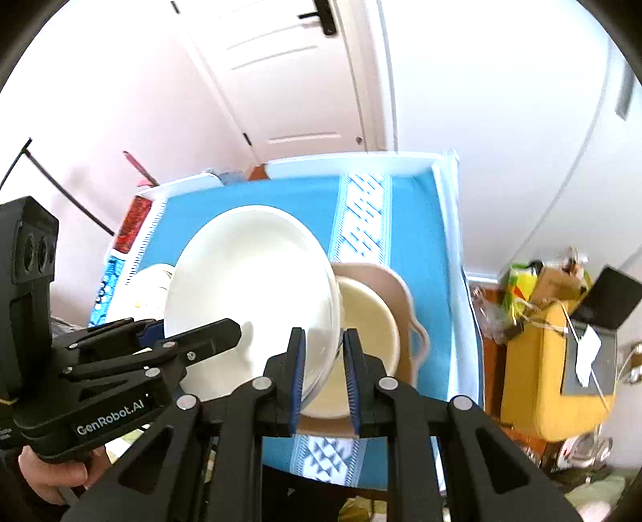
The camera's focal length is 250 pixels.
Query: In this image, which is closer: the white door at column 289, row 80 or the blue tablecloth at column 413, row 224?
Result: blue tablecloth
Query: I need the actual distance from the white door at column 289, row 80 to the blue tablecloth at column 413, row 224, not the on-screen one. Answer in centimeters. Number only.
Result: 120.1
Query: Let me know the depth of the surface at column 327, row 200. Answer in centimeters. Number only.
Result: 32.8
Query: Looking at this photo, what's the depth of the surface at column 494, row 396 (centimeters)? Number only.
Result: 67.8
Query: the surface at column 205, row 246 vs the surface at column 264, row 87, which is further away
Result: surface at column 264, row 87
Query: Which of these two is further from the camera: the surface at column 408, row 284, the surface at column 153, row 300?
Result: surface at column 153, row 300
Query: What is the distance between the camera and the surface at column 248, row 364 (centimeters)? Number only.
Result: 15.7
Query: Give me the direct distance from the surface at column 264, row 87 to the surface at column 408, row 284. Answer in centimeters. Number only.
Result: 134.9
